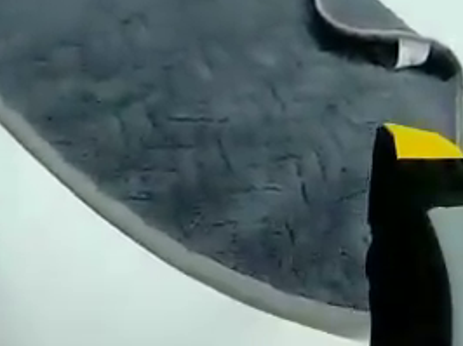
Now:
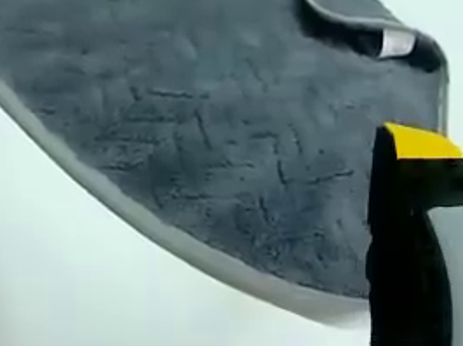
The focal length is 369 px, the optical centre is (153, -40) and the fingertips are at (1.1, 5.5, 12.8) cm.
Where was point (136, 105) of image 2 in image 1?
[155, 132]
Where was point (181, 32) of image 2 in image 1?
[196, 53]
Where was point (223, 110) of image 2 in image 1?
[243, 133]
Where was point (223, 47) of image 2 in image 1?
[239, 67]
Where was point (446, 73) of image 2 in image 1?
[461, 81]
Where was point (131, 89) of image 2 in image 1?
[149, 116]
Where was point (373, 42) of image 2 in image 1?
[388, 53]
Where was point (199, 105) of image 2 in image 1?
[218, 129]
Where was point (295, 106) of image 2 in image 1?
[314, 125]
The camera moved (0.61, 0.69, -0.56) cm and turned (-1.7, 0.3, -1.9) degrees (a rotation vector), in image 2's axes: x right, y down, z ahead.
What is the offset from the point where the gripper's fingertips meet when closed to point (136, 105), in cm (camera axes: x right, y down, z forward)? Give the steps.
Same point in image 1: (155, 132)
Lens distortion: too large to triangulate
Depth by eye ≈ 18.0 cm
Right of the camera ≈ -0.8 cm
Down from the camera ≈ 7.5 cm
Offset = (right, down, depth) − fingertips = (-0.8, 7.5, 18.0) − (1.1, 5.5, 12.8) = (-1.9, 2.0, 5.2) cm
Would the fingertips close on that exact spot? no
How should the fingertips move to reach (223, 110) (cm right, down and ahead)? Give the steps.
Same point in image 1: (243, 133)
Lens distortion: too large to triangulate
Depth by eye ≈ 18.3 cm
Right of the camera ≈ 3.8 cm
Down from the camera ≈ 8.0 cm
Offset = (right, down, depth) − fingertips = (3.8, 8.0, 18.3) − (1.1, 5.5, 12.8) = (2.7, 2.5, 5.5) cm
Would the fingertips close on that exact spot? no
